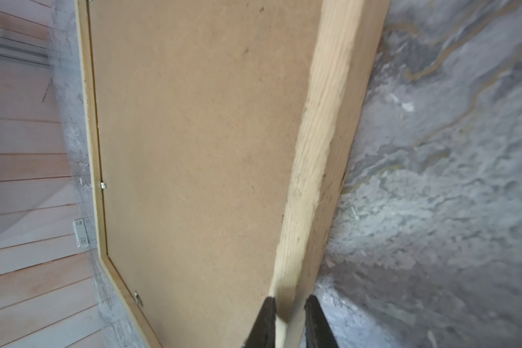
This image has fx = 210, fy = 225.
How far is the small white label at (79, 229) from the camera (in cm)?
42.8
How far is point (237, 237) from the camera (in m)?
0.12
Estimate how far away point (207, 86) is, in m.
0.12
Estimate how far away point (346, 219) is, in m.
0.09
